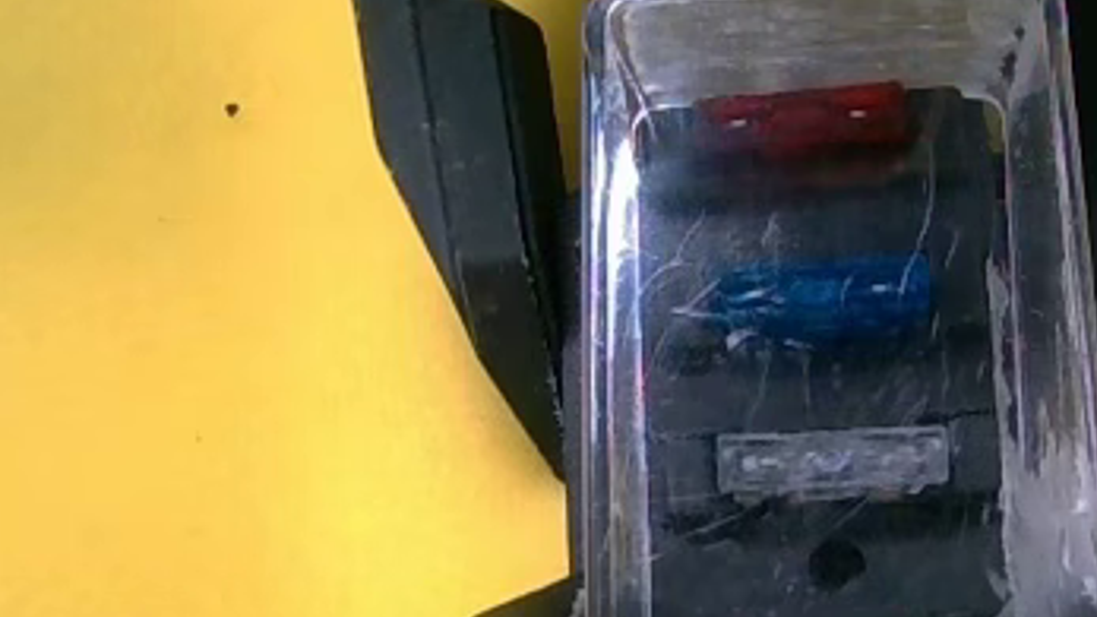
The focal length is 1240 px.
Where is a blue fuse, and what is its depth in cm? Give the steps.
Pixel: (795, 299)
Edges: (712, 308), (930, 296)
Size in pixels = sqrt((930 - 712)^2 + (308 - 296)^2) = 218 px
Actual size ≈ 1.7 cm
Distance from the camera = focal length * actual size / size in pixels = 1240 * 1.7 / 218 = 9.7 cm
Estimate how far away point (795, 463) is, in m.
0.09
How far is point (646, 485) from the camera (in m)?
0.10
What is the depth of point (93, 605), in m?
0.13
